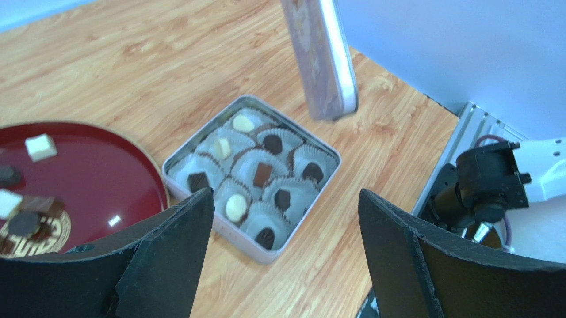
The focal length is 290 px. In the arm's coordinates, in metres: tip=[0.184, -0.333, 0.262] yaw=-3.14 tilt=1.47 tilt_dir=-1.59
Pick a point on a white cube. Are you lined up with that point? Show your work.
White cube: pixel (40, 145)
Going straight down, the gripper lands at: (246, 286)
Error right in the image ≈ -0.285 m
Error up in the image ≈ 0.151 m
Image right, in the arm's axes = (cos(yaw), sin(yaw)) = (cos(-3.14), sin(-3.14)) = (-1.000, -0.002)
Image up, in the arm's axes = (-sin(yaw), cos(yaw)) = (0.002, -1.000)
Move = error right × image right + error up × image up = -0.285 × (-1.000, -0.002) + 0.151 × (0.002, -1.000) = (0.285, -0.150) m
Goal = tip + move = (0.184, -0.333) + (0.285, -0.150) = (0.469, -0.483) m
Distance to move = √(0.285² + (-0.150)²) = 0.322 m
Lined up (within 0.02 m)? 0.322 ≥ 0.02, so no
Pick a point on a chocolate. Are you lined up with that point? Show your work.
Chocolate: pixel (197, 178)
Going straight down, the gripper lands at: (246, 286)
Error right in the image ≈ -0.081 m
Error up in the image ≈ 0.128 m
Image right, in the arm's axes = (cos(yaw), sin(yaw)) = (cos(-3.14), sin(-3.14)) = (-1.000, -0.002)
Image up, in the arm's axes = (-sin(yaw), cos(yaw)) = (0.002, -1.000)
Move = error right × image right + error up × image up = -0.081 × (-1.000, -0.002) + 0.128 × (0.002, -1.000) = (0.081, -0.128) m
Goal = tip + move = (0.184, -0.333) + (0.081, -0.128) = (0.265, -0.461) m
Distance to move = √(0.081² + (-0.128)²) = 0.151 m
Lined up (within 0.02 m)? 0.151 ≥ 0.02, so no
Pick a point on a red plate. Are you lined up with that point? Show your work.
Red plate: pixel (101, 175)
Going straight down, the gripper lands at: (246, 286)
Error right in the image ≈ -0.209 m
Error up in the image ≈ 0.127 m
Image right, in the arm's axes = (cos(yaw), sin(yaw)) = (cos(-3.14), sin(-3.14)) = (-1.000, -0.002)
Image up, in the arm's axes = (-sin(yaw), cos(yaw)) = (0.002, -1.000)
Move = error right × image right + error up × image up = -0.209 × (-1.000, -0.002) + 0.127 × (0.002, -1.000) = (0.209, -0.127) m
Goal = tip + move = (0.184, -0.333) + (0.209, -0.127) = (0.393, -0.460) m
Distance to move = √(0.209² + (-0.127)²) = 0.245 m
Lined up (within 0.02 m)? 0.245 ≥ 0.02, so no
